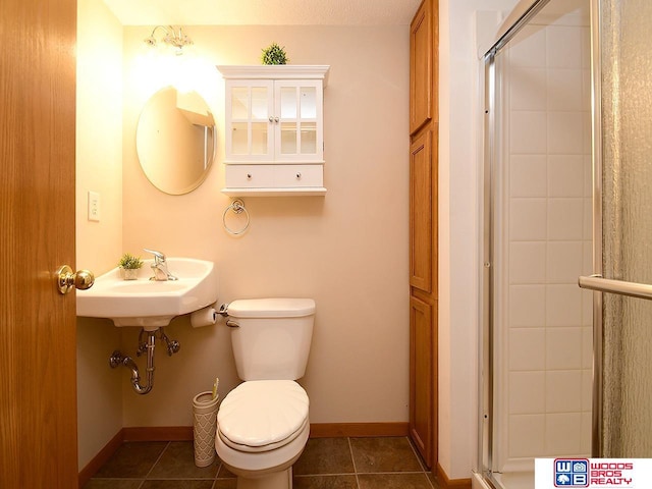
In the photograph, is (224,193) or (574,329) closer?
(574,329)

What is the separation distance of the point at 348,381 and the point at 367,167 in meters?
1.13

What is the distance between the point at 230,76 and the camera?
1526mm

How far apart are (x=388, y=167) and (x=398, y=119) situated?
0.26 meters

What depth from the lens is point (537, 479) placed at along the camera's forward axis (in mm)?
826

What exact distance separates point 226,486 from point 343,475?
19.6 inches

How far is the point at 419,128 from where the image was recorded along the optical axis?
5.11 feet

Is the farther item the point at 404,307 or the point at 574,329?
the point at 404,307

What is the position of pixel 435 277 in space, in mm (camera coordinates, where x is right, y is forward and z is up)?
(467, 1385, -141)

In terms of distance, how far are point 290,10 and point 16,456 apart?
1870 millimetres

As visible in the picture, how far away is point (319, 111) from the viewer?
1.54 m

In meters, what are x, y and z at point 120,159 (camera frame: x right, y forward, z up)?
(-1.06, 1.68, 0.44)

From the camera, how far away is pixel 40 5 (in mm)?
704

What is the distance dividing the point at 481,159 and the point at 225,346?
1.48m

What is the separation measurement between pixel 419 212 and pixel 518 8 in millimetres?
816

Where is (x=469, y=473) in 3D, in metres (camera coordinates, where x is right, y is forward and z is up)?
(0.56, 1.27, -0.89)

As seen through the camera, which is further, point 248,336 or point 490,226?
point 248,336

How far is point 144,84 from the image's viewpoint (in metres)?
1.69

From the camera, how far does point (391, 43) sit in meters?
1.70

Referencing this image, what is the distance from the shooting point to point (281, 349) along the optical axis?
1.48 metres

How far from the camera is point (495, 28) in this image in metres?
1.23
